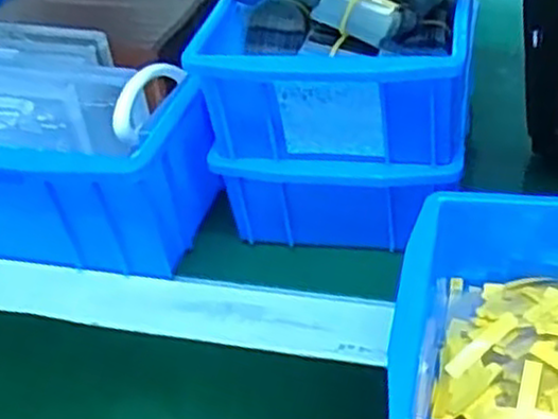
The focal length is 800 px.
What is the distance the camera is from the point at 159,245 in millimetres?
432

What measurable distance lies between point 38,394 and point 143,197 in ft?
0.348

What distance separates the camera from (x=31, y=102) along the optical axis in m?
0.460

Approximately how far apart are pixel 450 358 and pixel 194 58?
182 mm

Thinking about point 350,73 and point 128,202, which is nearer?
point 350,73

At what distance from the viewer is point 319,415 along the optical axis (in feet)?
1.182

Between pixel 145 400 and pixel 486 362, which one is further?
pixel 145 400

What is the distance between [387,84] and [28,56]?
0.798ft

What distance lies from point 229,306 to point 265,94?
0.370 feet

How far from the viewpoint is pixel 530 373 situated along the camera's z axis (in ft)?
1.044

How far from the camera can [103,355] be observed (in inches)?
16.01

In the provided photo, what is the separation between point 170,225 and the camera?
44.1 cm

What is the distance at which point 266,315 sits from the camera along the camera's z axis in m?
0.412

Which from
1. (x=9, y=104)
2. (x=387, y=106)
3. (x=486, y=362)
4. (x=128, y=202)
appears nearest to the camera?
(x=486, y=362)

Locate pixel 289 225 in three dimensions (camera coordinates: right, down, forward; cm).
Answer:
(0.6, 0.9, 44.1)

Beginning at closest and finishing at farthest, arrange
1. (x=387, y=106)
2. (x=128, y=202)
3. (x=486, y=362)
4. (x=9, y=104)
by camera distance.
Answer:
(x=486, y=362), (x=387, y=106), (x=128, y=202), (x=9, y=104)

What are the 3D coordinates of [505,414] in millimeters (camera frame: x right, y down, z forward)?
(91, 83, 315)

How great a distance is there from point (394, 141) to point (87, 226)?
0.553 feet

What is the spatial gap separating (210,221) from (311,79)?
138 mm

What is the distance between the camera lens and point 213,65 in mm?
381

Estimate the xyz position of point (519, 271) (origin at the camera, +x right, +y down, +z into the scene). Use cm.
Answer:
(11.9, 3.1, 38.8)

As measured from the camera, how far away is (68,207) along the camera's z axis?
16.79 inches
